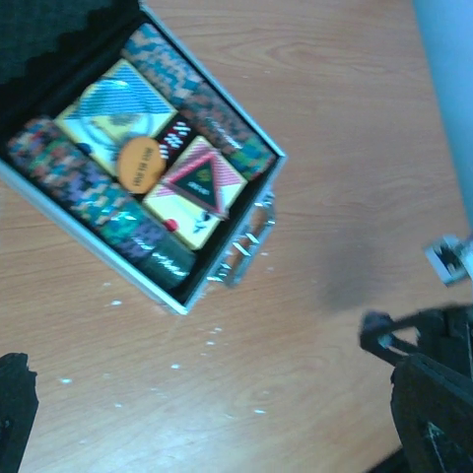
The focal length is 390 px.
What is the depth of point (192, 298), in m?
0.333
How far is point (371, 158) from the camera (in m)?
0.534
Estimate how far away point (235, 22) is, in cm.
45.3
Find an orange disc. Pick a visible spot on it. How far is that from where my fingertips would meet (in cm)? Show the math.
Where the fingertips would meet: pixel (214, 378), depth ≈ 9.5 cm
Orange disc: pixel (140, 162), depth ≈ 32.8 cm
Ahead = object depth − fingertip depth = 32.8 − 9.5 = 23.3 cm
Right of the fingertips ≈ -5.9 cm
Down from the fingertips ≈ -9.9 cm
Distance = √(ahead² + right² + down²) = √(23.3² + (-5.9)² + (-9.9)²) = 26.0 cm
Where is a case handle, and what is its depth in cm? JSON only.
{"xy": [230, 275], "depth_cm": 39.2}
